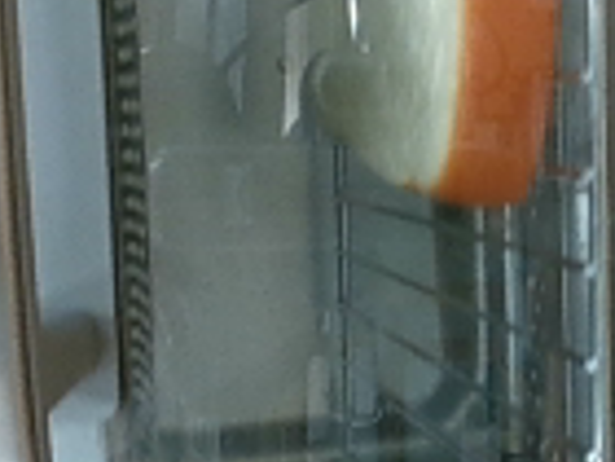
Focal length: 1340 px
Estimate the distance from the camera to pixel (24, 19).
=> Roughly 239 millimeters from the viewpoint.
Between pixel (24, 442) and pixel (63, 451), what's closest to the camera?
=> Pretty sure it's pixel (24, 442).
How far does the camera sit from pixel (410, 15)?
=> 280 millimeters or so.
Compute the norm of the vector from pixel (24, 19) to pixel (410, 15).
=> ~82 millimeters
For this image, determine the depth of pixel (608, 244).
=> The camera is 252 millimeters from pixel (608, 244).
